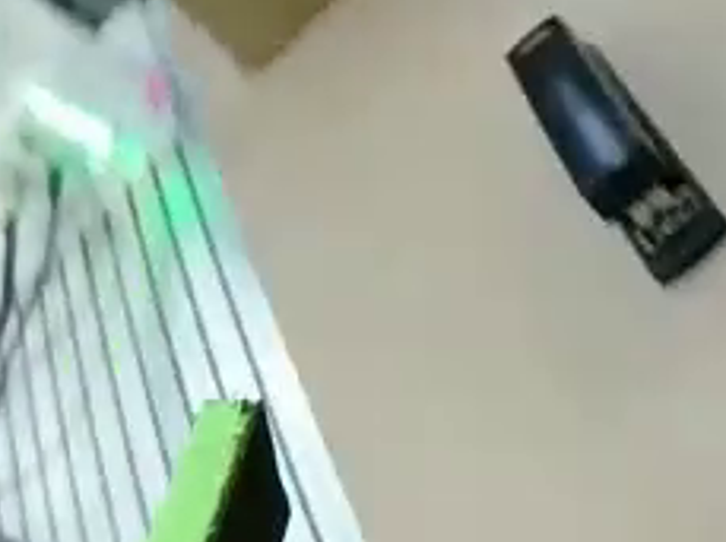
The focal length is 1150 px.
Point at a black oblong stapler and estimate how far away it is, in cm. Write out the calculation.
Position in the image: (629, 172)
Endpoints: (572, 178), (648, 121)
Apparent span = sqrt((648 - 572)^2 + (178 - 121)^2) = 95 px
Physical span: about 3.2 cm
Distance = focal length * physical span / apparent span = 1150 * 3.2 / 95 = 38.7 cm
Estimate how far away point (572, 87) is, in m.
0.416
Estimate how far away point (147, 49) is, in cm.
101.0
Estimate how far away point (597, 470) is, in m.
0.374
